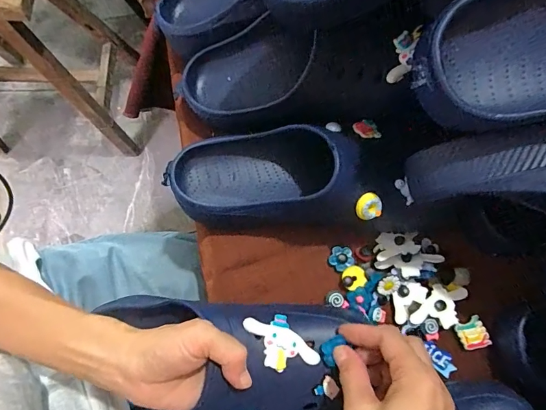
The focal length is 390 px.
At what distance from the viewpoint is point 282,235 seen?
0.407 meters

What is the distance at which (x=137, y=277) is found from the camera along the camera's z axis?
470mm

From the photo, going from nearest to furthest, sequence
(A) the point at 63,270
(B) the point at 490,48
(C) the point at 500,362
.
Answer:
(B) the point at 490,48 < (C) the point at 500,362 < (A) the point at 63,270

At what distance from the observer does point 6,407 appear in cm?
28.2

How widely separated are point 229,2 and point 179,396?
0.353m

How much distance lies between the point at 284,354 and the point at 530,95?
0.826ft

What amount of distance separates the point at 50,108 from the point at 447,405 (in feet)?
4.249

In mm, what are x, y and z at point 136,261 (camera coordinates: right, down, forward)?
(-172, 71, 495)

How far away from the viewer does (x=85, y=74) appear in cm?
98.4

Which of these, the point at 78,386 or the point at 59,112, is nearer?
the point at 78,386

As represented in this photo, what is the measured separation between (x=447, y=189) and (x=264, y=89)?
212 mm

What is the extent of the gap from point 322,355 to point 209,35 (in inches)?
12.64

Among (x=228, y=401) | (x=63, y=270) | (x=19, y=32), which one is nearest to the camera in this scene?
(x=228, y=401)

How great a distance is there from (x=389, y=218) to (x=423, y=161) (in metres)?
0.113

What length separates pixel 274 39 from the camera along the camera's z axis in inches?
15.55

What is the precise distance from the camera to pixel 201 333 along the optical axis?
27.0 cm

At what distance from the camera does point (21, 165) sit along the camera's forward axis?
3.706 ft

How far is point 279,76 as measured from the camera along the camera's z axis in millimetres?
402

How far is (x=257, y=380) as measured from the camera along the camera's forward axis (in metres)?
0.299

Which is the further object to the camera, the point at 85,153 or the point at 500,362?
the point at 85,153

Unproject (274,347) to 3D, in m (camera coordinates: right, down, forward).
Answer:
(0.001, 0.110, 0.303)

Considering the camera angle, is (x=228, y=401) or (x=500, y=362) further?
(x=500, y=362)

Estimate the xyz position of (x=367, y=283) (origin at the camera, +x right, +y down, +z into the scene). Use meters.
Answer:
(0.094, 0.078, 0.390)
